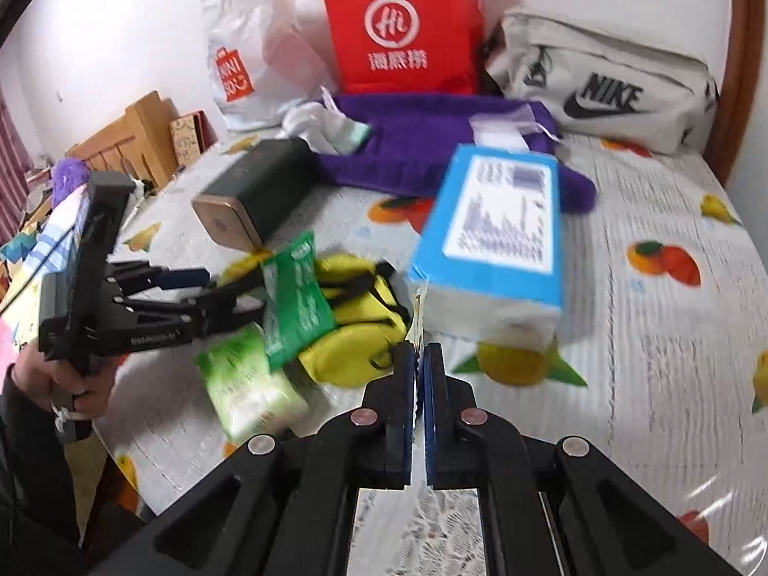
Operator: Grasp planning: width of the blue-and-white soft tissue pack, in millimetres? Roughly is fine. Reply in plain English.
Robot: I'd put it at 85 mm.
Operator: From where this photo was taken, how far away is the grey Nike bag, in millimetres? Roughly is fine. Reply in plain English.
Robot: About 338 mm from the camera.
Operator: Estimate how far the grey Nike bag @ <604, 83> lies from the green wipes packet @ <253, 402> in the physical scene. Use millimetres. Roughly is fine. Reply in plain English.
Robot: Best guess: 510 mm.
